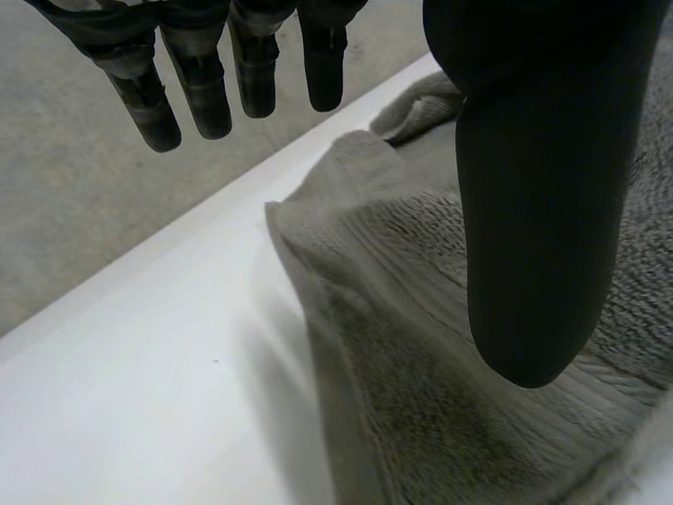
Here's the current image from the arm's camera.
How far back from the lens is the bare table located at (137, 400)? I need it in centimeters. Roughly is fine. 28 cm.
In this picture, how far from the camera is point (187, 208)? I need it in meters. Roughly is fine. 0.68 m.
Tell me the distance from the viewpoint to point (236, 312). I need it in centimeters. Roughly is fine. 30 cm.
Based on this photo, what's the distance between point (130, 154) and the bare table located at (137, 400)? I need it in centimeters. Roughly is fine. 46 cm.
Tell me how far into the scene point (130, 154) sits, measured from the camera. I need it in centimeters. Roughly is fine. 62 cm.
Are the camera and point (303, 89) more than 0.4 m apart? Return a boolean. True
